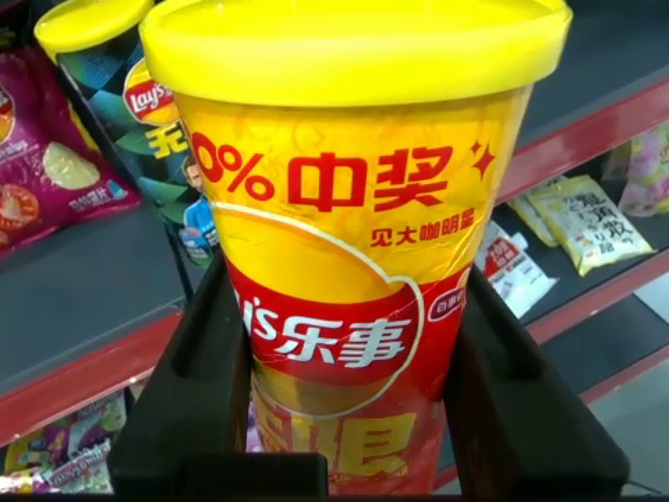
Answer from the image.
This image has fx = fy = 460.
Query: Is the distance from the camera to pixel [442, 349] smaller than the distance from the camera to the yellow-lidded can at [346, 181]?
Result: no
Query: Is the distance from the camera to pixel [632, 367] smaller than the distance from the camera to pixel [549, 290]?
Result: no
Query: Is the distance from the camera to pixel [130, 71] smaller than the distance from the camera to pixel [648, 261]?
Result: yes
